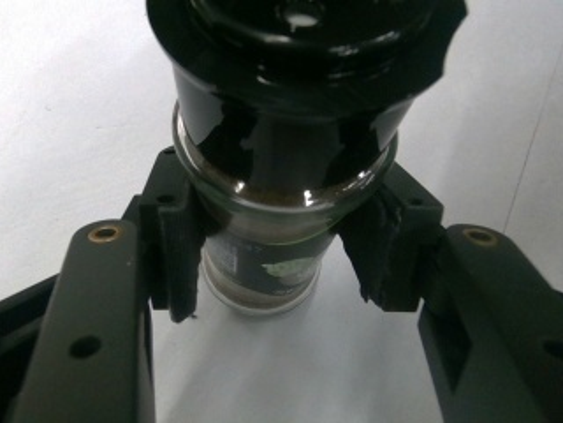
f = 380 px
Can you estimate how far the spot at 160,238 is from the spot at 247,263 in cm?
about 2.4 centimeters
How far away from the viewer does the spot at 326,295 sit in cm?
about 13.7 centimeters
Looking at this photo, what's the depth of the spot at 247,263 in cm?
about 8.1 centimeters
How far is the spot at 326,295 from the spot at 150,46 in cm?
about 15.0 centimeters
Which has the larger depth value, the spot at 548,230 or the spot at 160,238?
the spot at 548,230
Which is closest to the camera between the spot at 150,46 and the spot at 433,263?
the spot at 433,263
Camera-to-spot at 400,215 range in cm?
about 6.6 centimeters
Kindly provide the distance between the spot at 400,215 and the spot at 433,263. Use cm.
about 0.9 centimeters
